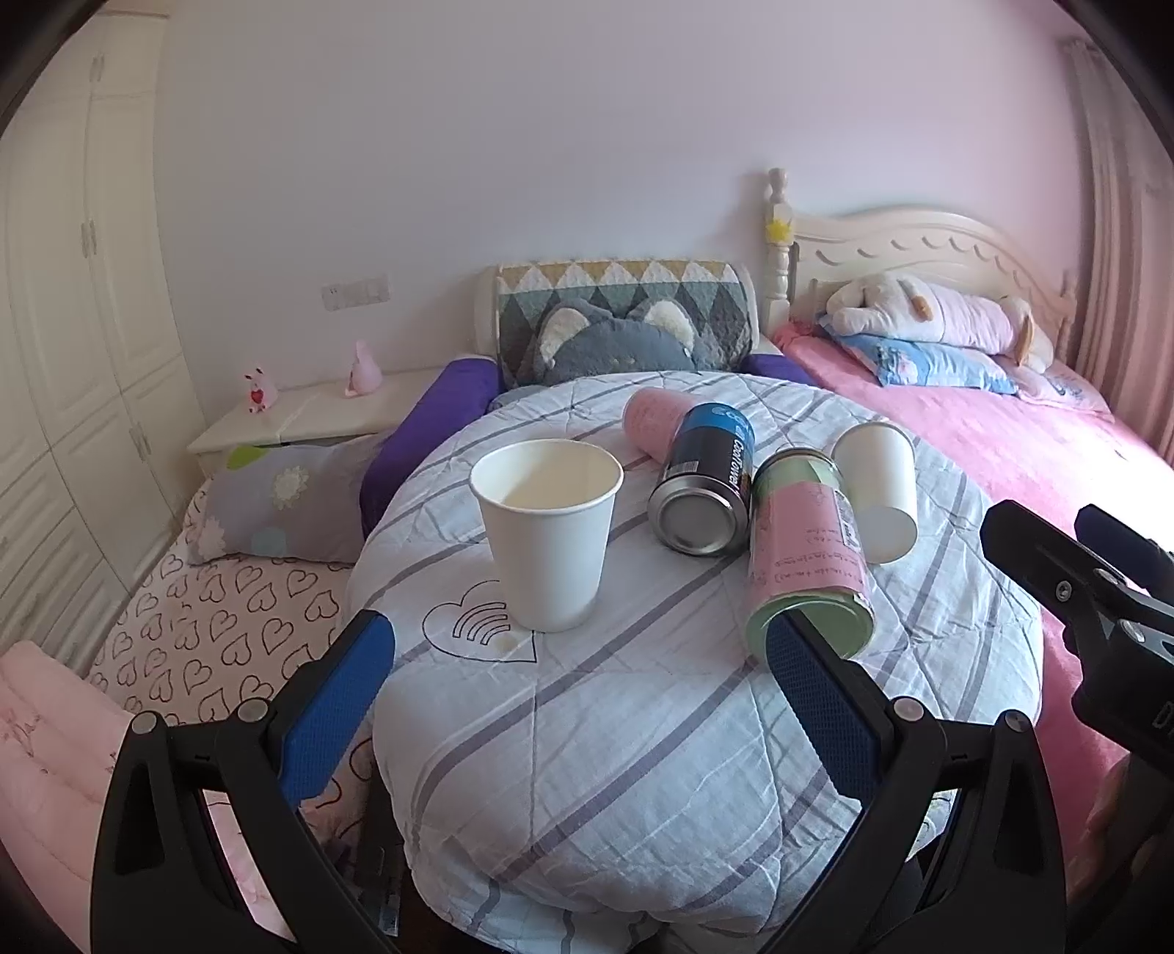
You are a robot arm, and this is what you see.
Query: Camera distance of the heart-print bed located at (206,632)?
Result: 72.7 centimeters
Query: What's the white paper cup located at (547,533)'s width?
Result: 6.2 centimeters
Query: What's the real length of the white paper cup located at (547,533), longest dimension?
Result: 10.0 centimeters
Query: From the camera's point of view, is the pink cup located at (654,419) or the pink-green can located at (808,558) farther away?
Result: the pink cup
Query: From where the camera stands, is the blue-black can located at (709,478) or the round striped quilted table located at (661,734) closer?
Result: the round striped quilted table
